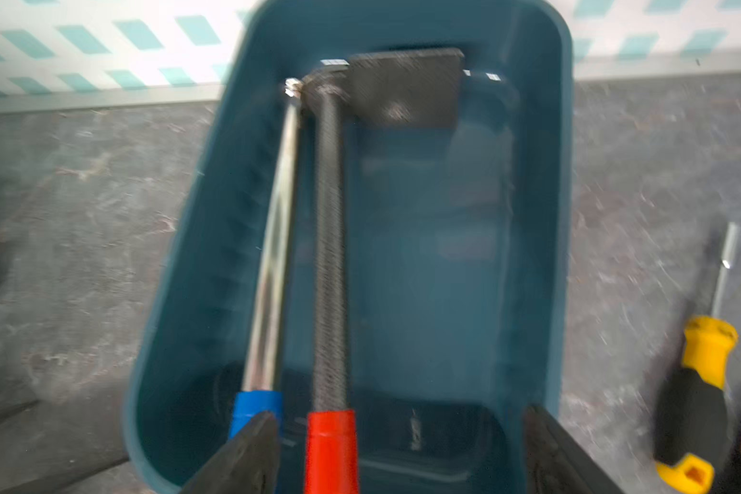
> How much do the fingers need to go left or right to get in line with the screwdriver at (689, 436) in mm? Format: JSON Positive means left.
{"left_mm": -184}
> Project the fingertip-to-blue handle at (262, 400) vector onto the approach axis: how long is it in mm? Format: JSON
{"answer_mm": 67}
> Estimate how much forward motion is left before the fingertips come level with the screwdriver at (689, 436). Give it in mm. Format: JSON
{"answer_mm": 73}
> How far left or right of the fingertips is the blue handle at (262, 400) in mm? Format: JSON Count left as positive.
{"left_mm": 78}
